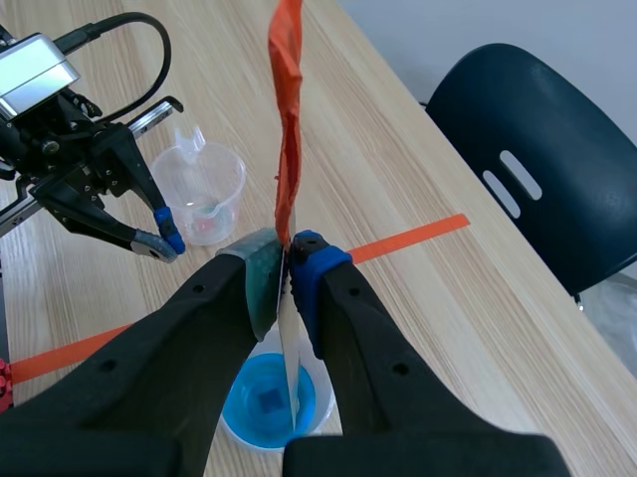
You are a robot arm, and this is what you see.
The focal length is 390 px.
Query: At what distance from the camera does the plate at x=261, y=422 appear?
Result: Estimated at 34.9cm.
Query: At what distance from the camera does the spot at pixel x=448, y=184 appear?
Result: Estimated at 55.7cm.
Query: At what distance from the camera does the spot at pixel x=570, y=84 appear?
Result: Estimated at 60.9cm.
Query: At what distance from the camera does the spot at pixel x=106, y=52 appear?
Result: Estimated at 59.2cm.
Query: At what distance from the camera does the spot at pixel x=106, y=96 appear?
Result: Estimated at 54.3cm.
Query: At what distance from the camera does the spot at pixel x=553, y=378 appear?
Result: Estimated at 42.9cm.
